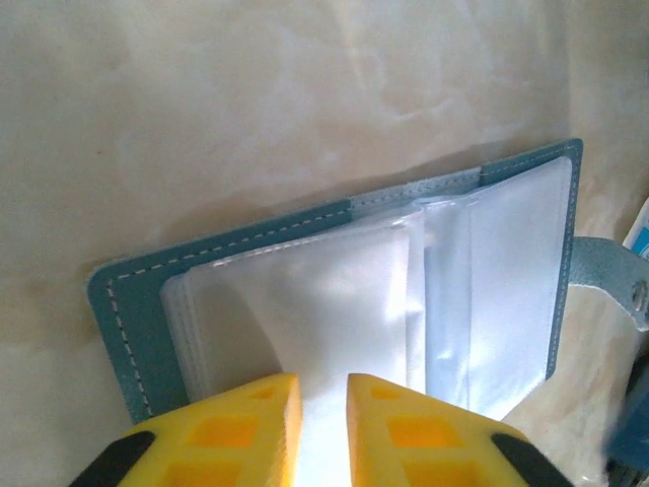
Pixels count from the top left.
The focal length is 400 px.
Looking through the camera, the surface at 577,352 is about 0.197 m away.
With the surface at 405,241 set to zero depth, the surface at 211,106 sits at -0.027 m.
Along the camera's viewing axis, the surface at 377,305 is 0.103 m out.
